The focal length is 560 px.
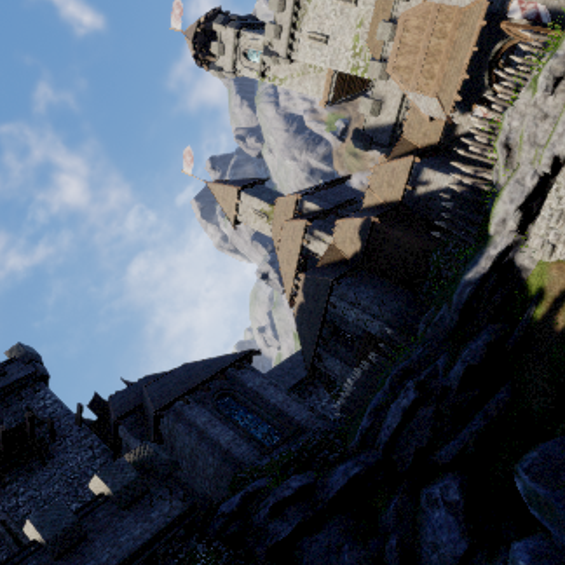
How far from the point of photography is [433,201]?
34000mm

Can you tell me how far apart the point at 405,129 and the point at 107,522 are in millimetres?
29851

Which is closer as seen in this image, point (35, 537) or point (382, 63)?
point (35, 537)

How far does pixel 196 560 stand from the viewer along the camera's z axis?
66.8 ft

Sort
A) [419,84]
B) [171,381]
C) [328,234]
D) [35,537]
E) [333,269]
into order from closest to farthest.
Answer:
[35,537] → [171,381] → [419,84] → [333,269] → [328,234]

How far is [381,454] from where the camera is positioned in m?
22.6

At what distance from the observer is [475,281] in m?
23.9

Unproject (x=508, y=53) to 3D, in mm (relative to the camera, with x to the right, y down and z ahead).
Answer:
(14974, -15709, 40918)

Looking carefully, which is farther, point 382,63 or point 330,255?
point 382,63

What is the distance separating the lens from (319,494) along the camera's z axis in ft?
73.0

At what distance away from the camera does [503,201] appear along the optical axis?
915 inches

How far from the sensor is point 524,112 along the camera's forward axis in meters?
22.4

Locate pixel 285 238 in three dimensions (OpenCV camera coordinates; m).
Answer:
(-0.10, -3.42, 43.05)

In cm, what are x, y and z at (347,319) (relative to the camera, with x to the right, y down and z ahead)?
(347, 212, 3292)

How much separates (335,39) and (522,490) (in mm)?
48624

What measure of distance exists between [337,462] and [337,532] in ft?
12.3

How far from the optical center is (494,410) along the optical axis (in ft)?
71.7

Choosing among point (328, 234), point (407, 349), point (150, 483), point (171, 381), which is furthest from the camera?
point (328, 234)

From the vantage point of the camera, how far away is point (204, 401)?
2703 cm

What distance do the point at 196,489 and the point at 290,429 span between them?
594 centimetres

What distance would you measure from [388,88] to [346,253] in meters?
20.0

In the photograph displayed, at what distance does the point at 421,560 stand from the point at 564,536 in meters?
5.75

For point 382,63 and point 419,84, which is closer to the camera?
point 419,84
